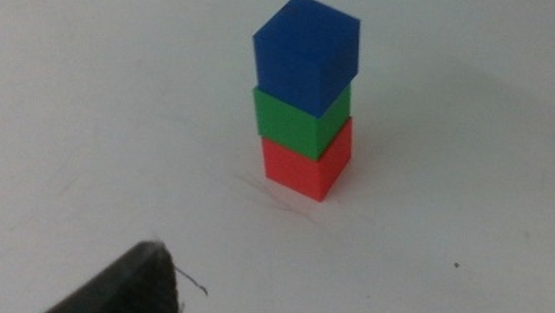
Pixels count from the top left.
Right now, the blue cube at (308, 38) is 34 centimeters from the gripper tips.
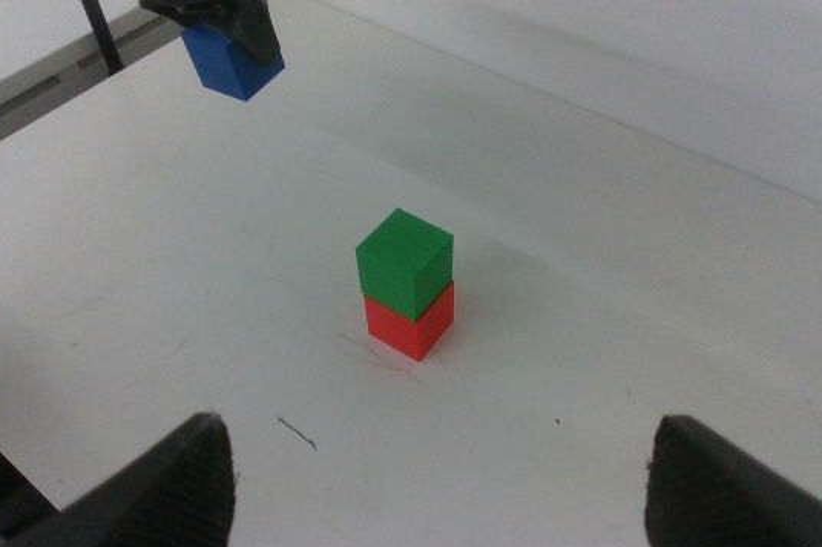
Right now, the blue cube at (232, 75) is 43 centimeters from the gripper tips.
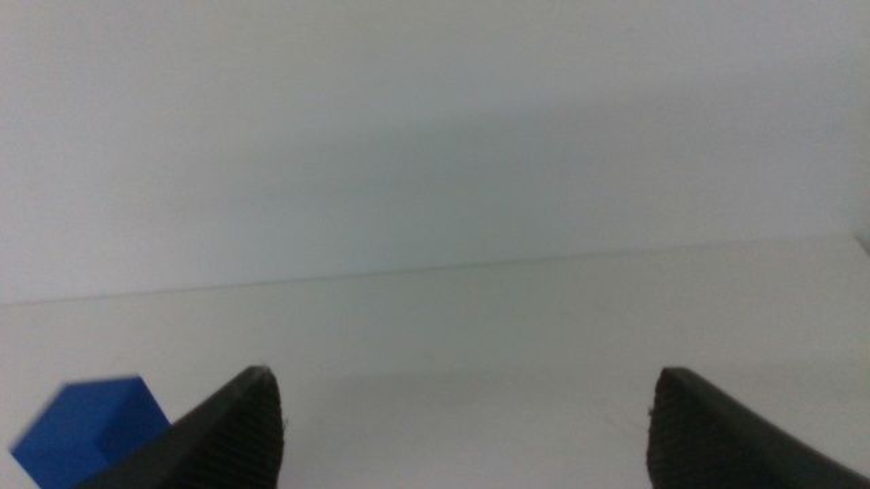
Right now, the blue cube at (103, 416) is 29 centimeters from the gripper tips.
